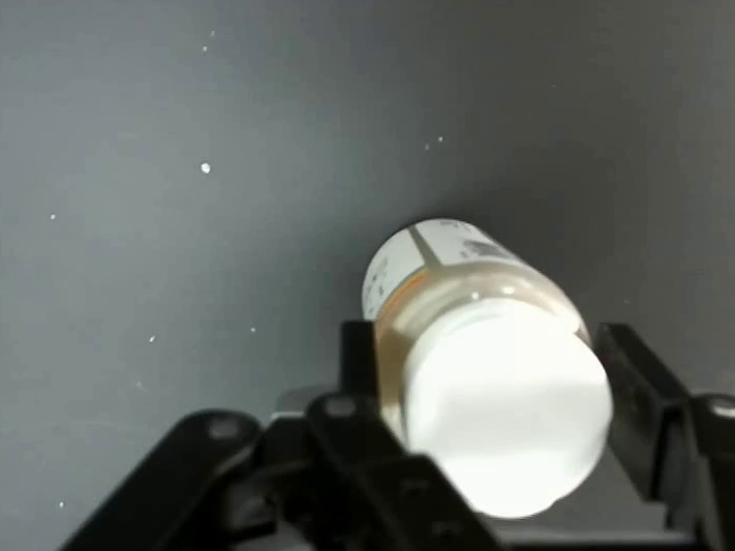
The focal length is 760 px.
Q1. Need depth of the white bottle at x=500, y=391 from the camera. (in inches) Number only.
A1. 5.7

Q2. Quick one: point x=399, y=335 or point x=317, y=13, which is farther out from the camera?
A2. point x=317, y=13

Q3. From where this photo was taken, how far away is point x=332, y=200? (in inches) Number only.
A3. 9.7

